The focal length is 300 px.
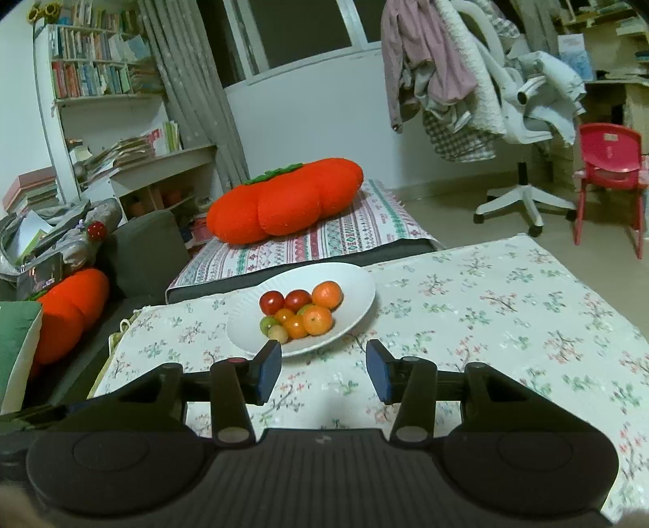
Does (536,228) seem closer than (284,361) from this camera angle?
No

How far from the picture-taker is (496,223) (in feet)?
4.140

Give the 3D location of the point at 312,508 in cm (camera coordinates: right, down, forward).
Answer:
(-0.2, 3.6, 3.7)

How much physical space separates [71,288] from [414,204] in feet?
5.807

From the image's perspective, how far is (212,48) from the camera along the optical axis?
1.582 meters

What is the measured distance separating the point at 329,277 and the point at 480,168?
1.733 meters

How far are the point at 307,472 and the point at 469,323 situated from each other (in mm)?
339

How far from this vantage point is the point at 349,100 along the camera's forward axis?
165.4 cm

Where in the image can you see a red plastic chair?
(609, 163)

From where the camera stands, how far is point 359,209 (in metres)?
0.627

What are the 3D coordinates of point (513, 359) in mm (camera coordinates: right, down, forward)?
(199, 86, 260)

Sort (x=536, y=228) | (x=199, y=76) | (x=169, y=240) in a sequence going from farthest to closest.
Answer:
1. (x=199, y=76)
2. (x=536, y=228)
3. (x=169, y=240)

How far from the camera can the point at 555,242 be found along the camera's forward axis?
0.972 metres

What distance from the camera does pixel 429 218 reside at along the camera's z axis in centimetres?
152.4

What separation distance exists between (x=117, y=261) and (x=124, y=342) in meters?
0.250

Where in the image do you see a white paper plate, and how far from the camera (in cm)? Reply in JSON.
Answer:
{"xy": [357, 284], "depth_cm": 41.9}

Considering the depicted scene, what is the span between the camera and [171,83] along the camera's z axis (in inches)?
60.33

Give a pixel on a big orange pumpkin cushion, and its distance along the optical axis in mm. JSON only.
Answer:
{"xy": [283, 203], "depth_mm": 533}

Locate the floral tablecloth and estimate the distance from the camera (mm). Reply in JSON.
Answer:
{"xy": [507, 317], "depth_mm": 317}

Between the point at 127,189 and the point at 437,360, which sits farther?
the point at 127,189

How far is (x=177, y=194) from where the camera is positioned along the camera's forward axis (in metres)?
1.746
